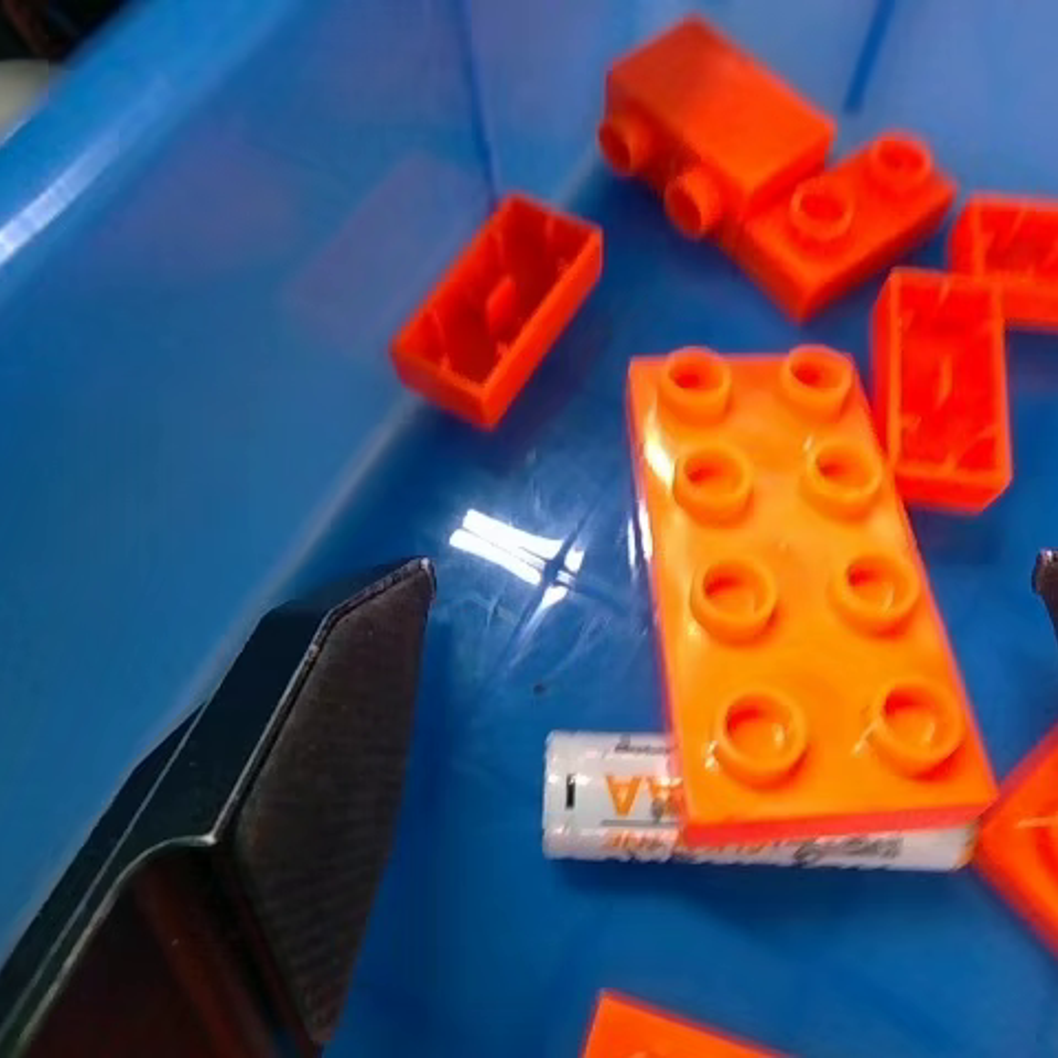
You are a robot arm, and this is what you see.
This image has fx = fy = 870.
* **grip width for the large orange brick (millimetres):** 32
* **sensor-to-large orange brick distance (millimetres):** 103
